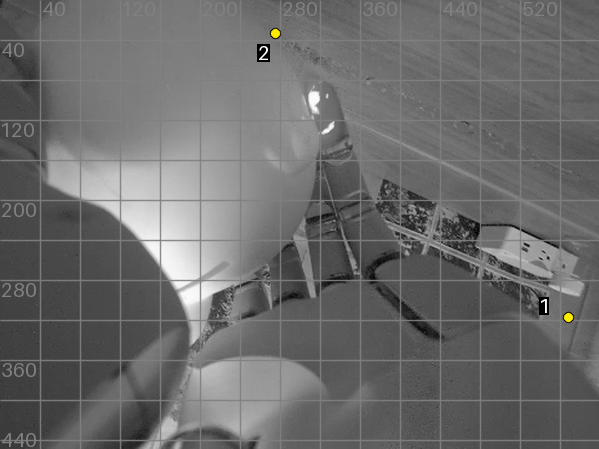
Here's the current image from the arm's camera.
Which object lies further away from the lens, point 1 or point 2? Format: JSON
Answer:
{"result": "point 1"}
